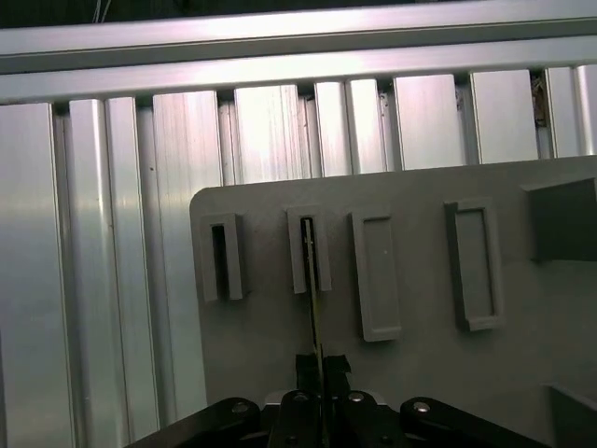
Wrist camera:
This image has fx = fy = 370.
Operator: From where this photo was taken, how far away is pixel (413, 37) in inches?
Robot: 7.4
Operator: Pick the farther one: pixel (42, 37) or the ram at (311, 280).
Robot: pixel (42, 37)
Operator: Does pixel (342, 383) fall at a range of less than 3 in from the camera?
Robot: nope
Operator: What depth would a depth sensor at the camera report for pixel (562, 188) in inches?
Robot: 6.2
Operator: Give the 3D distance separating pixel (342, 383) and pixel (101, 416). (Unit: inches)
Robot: 4.9
